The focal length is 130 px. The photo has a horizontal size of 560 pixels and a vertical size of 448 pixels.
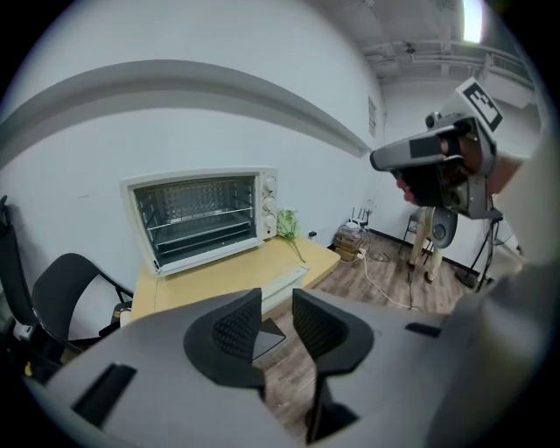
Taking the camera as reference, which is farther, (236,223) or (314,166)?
(314,166)

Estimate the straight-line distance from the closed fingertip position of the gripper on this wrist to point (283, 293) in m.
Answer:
0.192

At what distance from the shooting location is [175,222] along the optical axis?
0.449 meters

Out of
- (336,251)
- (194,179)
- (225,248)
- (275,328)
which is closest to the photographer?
(194,179)

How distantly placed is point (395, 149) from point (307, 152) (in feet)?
3.476

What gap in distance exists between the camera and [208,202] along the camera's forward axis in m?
0.541

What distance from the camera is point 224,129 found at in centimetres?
59.2

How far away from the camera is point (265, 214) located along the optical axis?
44.2 centimetres

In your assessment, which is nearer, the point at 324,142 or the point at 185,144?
the point at 185,144

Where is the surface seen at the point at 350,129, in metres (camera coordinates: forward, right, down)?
(1.076, 0.710, -0.956)

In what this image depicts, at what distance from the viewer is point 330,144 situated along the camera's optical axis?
116.9 centimetres

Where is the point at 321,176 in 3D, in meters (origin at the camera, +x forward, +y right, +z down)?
(1.226, 0.407, -0.464)

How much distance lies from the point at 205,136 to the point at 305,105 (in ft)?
2.274

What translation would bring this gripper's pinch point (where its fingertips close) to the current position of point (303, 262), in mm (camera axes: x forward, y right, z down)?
(286, 63, 69)

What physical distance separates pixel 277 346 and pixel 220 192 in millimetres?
988

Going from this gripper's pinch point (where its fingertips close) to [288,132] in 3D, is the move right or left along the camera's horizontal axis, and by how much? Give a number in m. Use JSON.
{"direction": "right", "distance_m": 0.051}

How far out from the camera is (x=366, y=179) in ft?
6.745

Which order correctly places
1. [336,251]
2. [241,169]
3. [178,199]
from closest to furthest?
[241,169]
[178,199]
[336,251]

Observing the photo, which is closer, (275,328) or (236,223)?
(236,223)

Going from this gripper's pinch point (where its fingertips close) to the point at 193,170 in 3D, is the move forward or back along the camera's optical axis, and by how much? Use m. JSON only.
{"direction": "forward", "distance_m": 0.155}

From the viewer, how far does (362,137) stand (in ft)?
4.257

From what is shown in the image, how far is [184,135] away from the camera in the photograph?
1.575 ft

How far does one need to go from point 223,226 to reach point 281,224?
8.55 inches

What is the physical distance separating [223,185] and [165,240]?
0.339 m

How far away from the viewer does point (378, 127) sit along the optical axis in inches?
65.91

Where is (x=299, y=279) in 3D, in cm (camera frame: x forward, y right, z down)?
(28.3, 4.4, 12.7)

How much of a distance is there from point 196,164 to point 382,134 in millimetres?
3049
